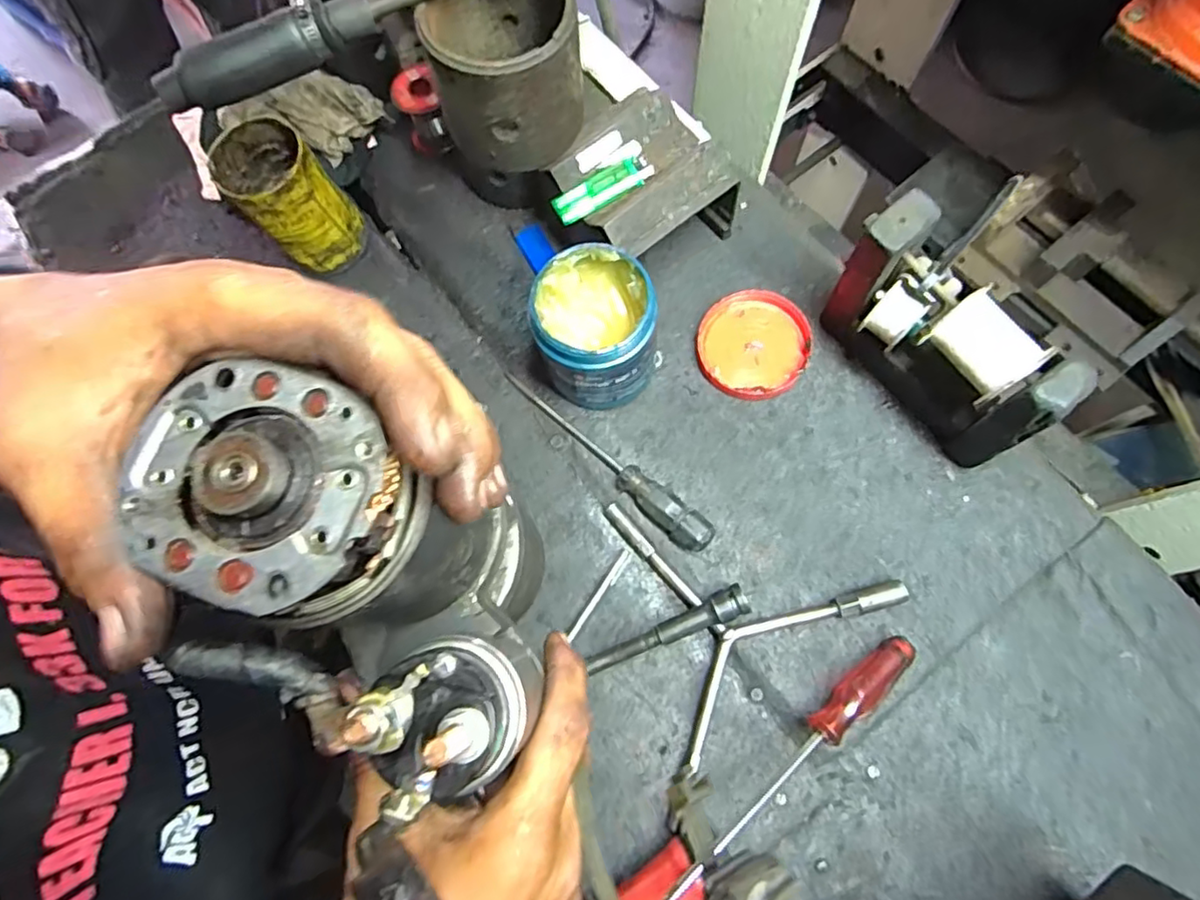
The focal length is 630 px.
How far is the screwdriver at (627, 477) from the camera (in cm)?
49.0
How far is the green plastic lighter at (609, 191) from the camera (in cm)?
48.0
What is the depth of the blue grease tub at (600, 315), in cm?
47.9
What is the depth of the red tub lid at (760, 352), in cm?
52.0
